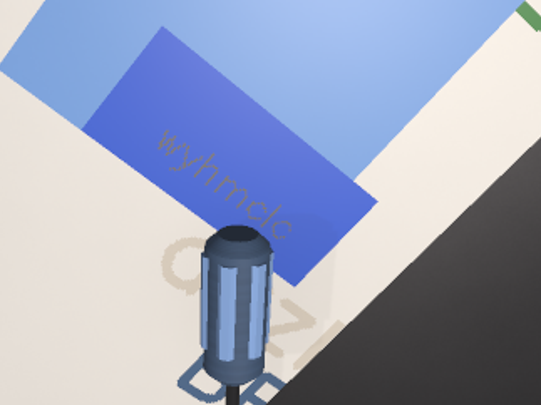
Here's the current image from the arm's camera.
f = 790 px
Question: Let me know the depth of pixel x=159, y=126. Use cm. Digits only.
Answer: 18

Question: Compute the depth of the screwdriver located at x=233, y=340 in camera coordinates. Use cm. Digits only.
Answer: 19

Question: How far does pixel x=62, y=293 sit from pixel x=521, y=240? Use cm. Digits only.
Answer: 12

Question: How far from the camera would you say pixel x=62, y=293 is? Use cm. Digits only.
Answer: 20

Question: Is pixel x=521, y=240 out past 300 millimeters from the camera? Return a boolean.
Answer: False

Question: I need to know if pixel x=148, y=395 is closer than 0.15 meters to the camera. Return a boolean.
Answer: False

